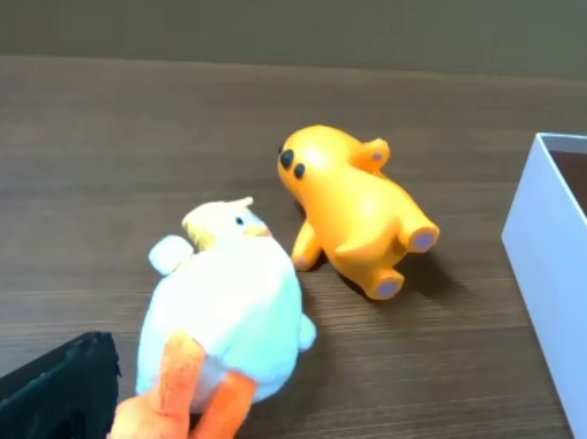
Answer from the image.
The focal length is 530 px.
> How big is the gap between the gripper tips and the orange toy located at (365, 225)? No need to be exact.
About 21 centimeters straight-line.
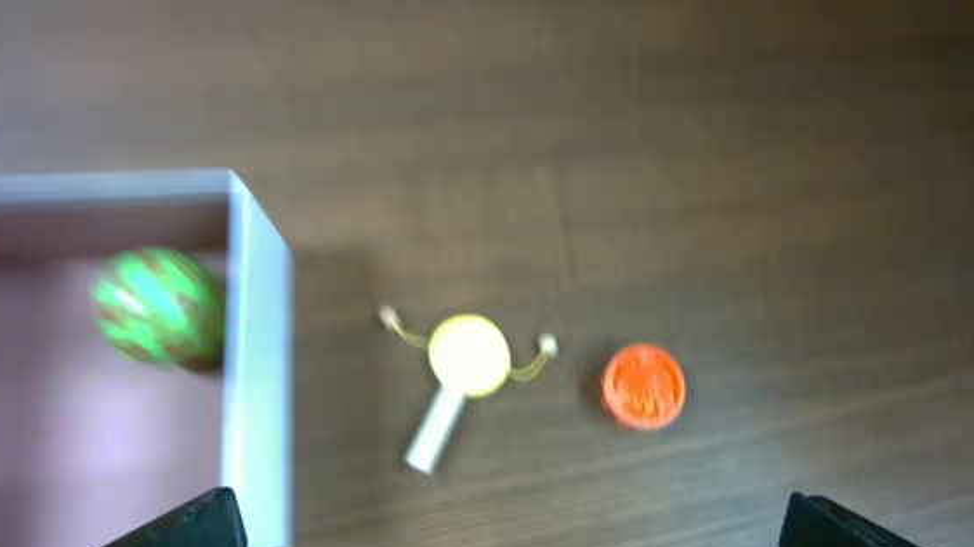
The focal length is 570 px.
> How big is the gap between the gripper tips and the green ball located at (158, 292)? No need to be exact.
About 28 centimeters straight-line.
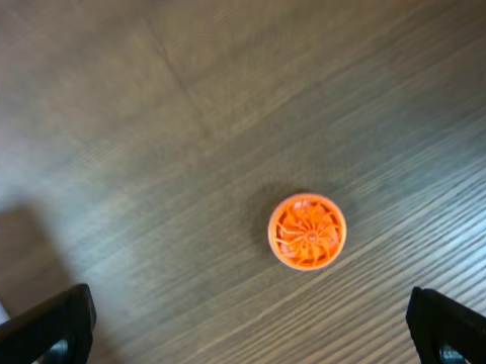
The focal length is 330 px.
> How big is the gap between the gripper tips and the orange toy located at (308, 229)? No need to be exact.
About 13 centimeters straight-line.
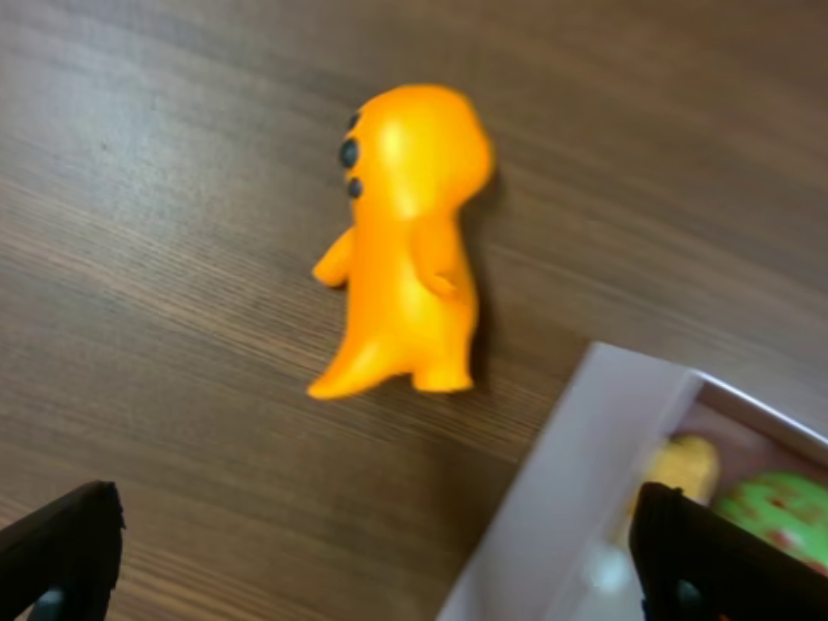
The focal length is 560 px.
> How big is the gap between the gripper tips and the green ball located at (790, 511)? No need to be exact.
About 27 centimeters straight-line.
